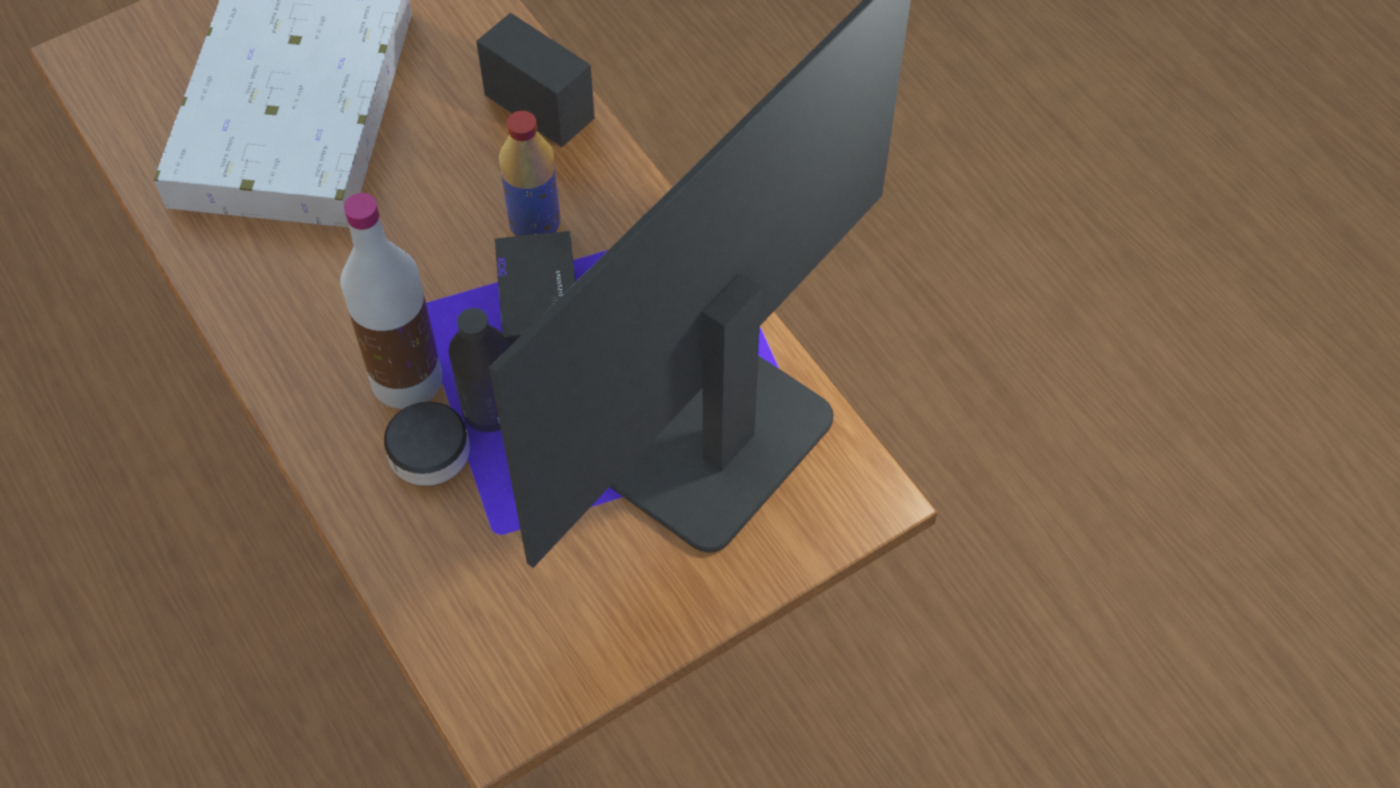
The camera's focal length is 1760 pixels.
The depth of the monitor @ (703, 313) is 5.2ft.
Looking through the camera, point (712, 505) is about 5.8ft away.
Of point (958, 67) and point (405, 460), the one in front from the camera's view is point (405, 460).
Of point (393, 213) and the bottle @ (388, 311), the one farther from the camera is point (393, 213).
The estimated depth of point (542, 395) from the camera is 4.6ft.
Measured point to point, the monitor @ (703, 313) and the bottle @ (388, 311) are 1.1ft apart.
The can @ (426, 443) appears at a camera distance of 5.9ft.
